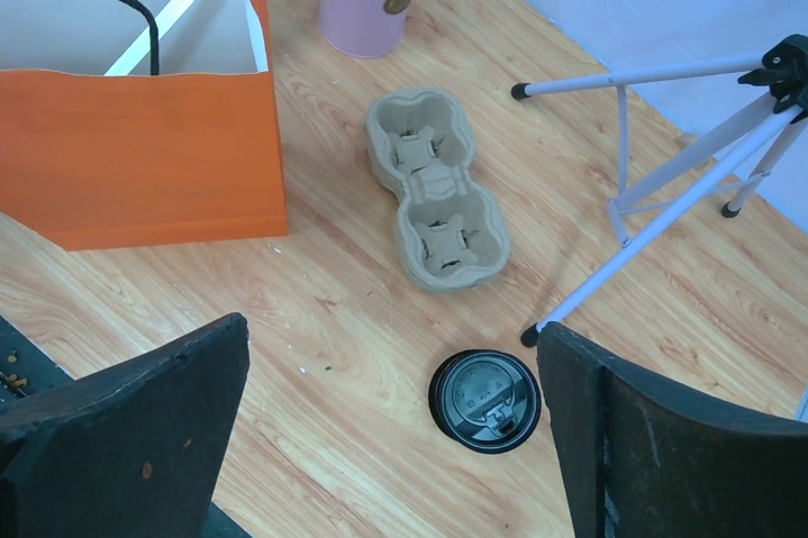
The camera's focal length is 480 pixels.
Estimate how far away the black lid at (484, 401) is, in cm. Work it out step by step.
True span ≈ 9.0 cm
Edges: (484, 350), (484, 452)
Span in the image = 452 - 350 = 102 px
Distance = focal length · true span / span in the image = 480 · 9.0 / 102 = 42.4 cm
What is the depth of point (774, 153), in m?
0.45
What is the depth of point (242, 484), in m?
0.44
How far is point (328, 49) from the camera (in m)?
0.58
